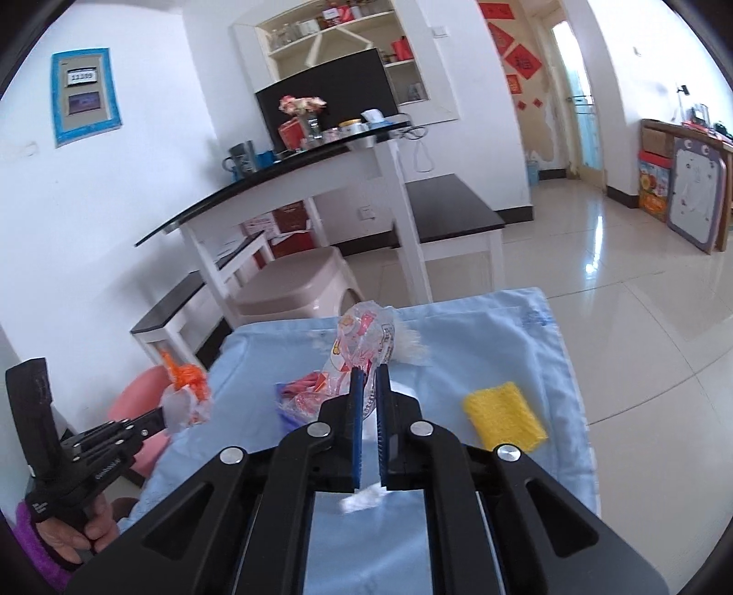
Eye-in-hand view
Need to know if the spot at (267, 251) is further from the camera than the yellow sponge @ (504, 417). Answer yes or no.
yes
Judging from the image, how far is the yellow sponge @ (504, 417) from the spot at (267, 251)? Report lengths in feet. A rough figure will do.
5
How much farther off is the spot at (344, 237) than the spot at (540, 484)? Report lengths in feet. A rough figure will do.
6
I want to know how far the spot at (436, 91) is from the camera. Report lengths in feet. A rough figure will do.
4
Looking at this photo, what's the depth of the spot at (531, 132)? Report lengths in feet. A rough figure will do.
7
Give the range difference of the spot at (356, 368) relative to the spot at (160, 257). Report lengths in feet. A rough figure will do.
-3
